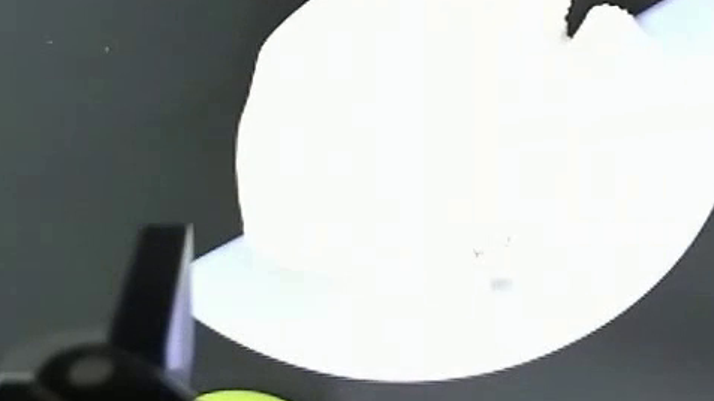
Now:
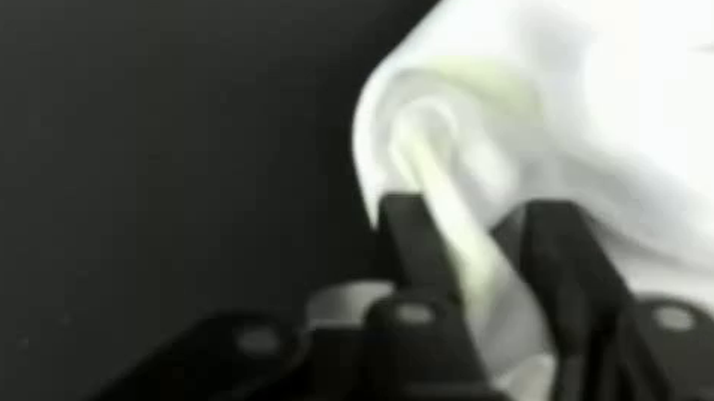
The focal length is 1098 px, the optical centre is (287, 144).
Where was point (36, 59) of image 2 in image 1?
[117, 129]
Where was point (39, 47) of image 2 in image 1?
[116, 125]
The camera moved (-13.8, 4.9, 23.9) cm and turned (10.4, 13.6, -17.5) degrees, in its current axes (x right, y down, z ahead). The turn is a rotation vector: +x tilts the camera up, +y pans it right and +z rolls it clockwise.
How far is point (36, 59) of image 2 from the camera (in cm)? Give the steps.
In image 1: (117, 129)
Lens distortion: small
Corrected for the turn = (117, 129) rotated by (-10.4, -13.6, 17.5) degrees = (-183, 237)
Shift in x = -183 - 36 = -219 px
Pixels from centre = -183 - 287 = -470 px
Depth = (focal length * move right - pixels from centre * move ahead) / shift = (1098 * (-13.8) - (-470) * 23.9) / (-219) = (-15152.4 - (-11233)) / (-219) = -3919.4 / (-219) = 17.9 cm
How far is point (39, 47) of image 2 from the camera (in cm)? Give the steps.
In image 1: (116, 125)
Lens distortion: small
Corrected for the turn = (116, 125) rotated by (-10.4, -13.6, 17.5) degrees = (-183, 232)
Shift in x = -183 - 39 = -222 px
Pixels from centre = -183 - 287 = -470 px
Depth = (focal length * move right - pixels from centre * move ahead) / shift = (1098 * (-13.8) - (-470) * 23.9) / (-222) = (-15152.4 - (-11233)) / (-222) = -3919.4 / (-222) = 17.7 cm
